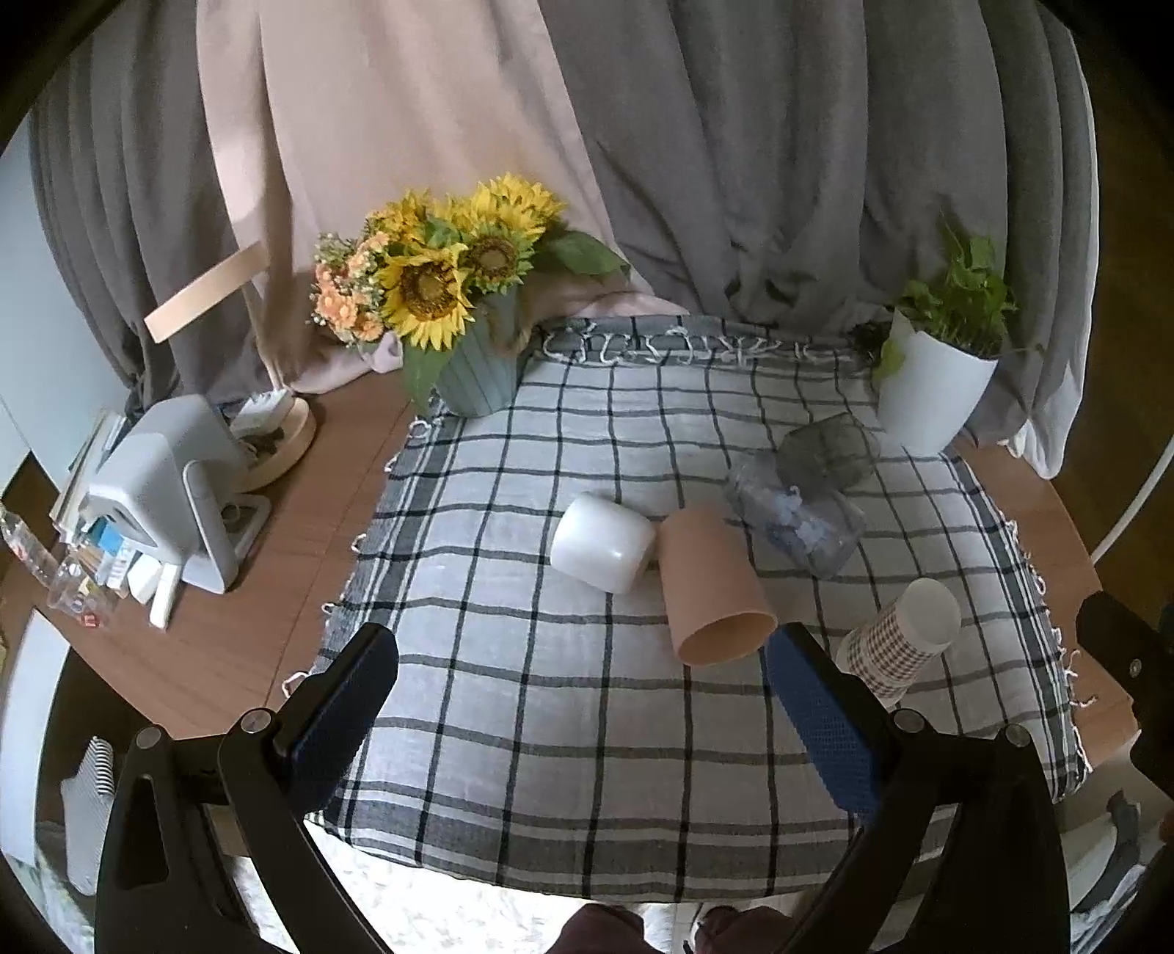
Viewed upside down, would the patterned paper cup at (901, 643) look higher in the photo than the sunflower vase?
Yes.
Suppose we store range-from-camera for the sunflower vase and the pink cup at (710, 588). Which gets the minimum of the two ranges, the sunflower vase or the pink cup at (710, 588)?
The pink cup.
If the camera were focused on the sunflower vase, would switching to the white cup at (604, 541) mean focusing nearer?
Yes.
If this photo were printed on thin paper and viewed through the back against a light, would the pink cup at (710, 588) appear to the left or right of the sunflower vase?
Left.
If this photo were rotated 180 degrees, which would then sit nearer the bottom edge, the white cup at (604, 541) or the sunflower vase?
The sunflower vase.
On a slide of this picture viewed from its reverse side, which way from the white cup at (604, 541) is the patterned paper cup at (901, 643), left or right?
Left.
